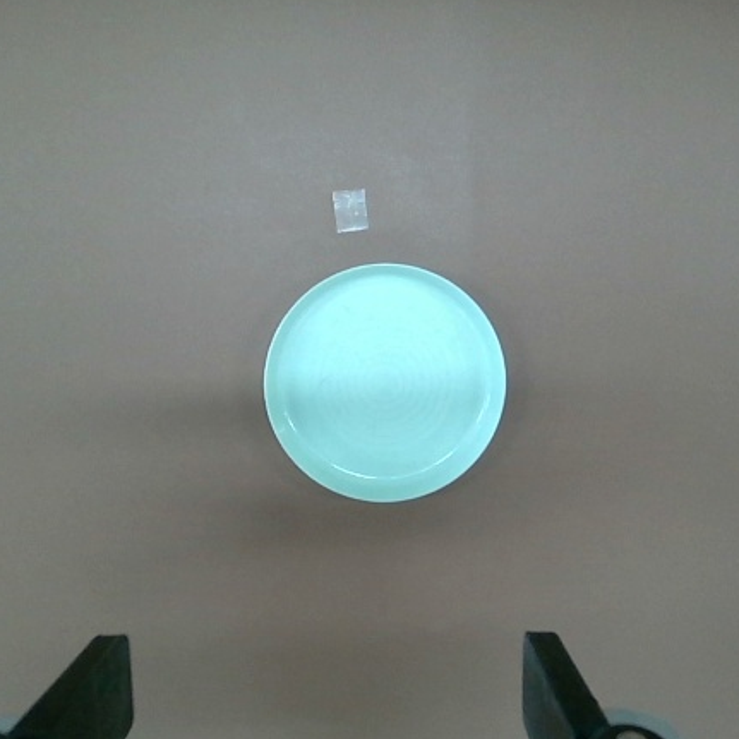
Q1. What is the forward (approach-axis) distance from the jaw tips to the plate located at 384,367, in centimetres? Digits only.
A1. 35.9

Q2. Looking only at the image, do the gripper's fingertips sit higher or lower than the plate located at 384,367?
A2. Lower.

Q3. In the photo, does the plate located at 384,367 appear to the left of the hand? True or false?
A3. False.

